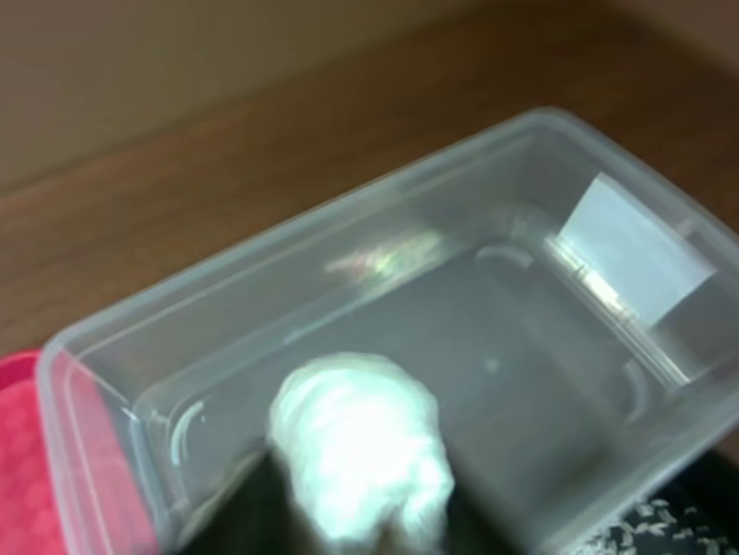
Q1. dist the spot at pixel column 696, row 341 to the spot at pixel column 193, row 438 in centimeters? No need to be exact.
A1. 29

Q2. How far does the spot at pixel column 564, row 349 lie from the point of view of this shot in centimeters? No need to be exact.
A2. 33

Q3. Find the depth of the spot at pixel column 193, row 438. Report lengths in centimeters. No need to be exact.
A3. 29

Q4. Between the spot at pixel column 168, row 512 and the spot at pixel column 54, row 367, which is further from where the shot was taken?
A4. spot at pixel column 168, row 512

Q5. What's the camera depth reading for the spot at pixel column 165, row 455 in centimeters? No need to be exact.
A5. 29

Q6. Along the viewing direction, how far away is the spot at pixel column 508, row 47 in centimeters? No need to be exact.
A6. 52

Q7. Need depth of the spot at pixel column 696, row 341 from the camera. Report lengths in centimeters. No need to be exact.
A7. 28

